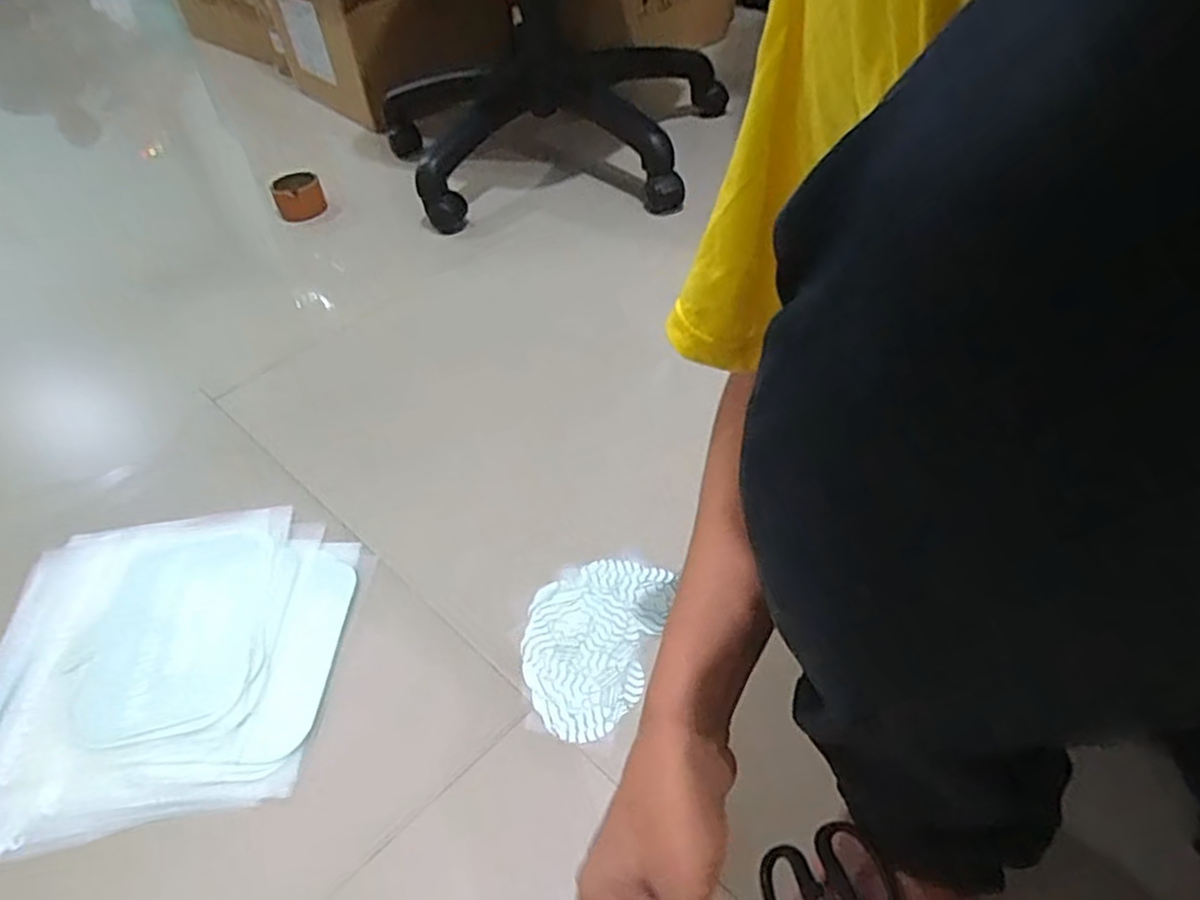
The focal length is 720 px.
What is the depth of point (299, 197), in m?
1.200
